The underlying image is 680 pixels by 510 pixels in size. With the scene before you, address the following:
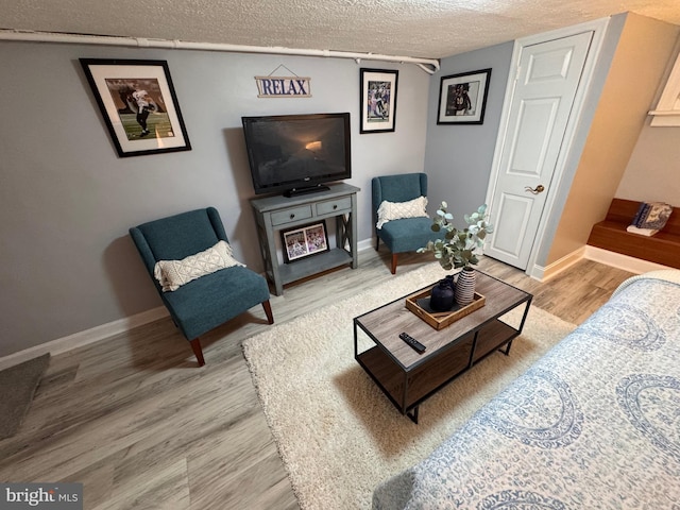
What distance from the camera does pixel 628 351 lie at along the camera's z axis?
103cm

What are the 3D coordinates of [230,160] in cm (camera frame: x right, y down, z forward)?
(-94, -81, 229)

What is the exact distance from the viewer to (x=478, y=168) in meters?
2.82

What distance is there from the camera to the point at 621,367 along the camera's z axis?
3.17ft

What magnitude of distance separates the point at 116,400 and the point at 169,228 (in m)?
1.16

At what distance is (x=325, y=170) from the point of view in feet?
8.38

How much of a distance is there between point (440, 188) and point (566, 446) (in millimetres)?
2950

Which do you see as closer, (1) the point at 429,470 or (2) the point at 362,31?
(1) the point at 429,470

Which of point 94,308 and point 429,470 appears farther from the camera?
point 94,308

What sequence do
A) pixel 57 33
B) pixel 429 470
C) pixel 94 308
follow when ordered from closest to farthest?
pixel 429 470 < pixel 57 33 < pixel 94 308

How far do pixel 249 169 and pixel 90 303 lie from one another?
5.36ft

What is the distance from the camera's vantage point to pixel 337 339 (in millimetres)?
1985

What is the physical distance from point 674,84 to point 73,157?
4.61 meters

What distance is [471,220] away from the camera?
56.6 inches

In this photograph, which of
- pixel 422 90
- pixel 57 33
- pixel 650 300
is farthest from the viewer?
pixel 422 90

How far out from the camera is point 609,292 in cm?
233

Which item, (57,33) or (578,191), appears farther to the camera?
(578,191)

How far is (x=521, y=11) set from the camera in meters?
1.62

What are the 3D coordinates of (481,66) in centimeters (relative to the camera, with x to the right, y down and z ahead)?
(135, -180, 254)

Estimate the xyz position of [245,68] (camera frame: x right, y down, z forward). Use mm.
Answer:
(-749, -1484, 2117)

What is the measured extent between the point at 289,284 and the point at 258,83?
1.79 m

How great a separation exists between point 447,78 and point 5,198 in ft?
12.3

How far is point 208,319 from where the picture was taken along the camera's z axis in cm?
176
